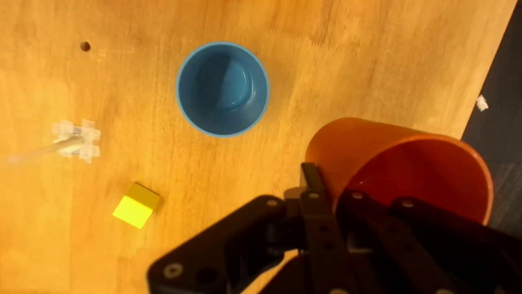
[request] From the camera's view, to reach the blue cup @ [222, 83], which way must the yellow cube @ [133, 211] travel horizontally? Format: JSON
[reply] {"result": "right"}
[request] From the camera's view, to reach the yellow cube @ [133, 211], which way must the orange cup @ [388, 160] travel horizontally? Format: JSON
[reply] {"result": "left"}
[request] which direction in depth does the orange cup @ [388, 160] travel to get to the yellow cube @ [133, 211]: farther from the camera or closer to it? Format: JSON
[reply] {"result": "farther"}
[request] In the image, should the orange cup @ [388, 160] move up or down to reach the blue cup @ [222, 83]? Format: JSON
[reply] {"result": "up"}
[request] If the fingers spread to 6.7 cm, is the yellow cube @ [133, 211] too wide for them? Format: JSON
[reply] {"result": false}
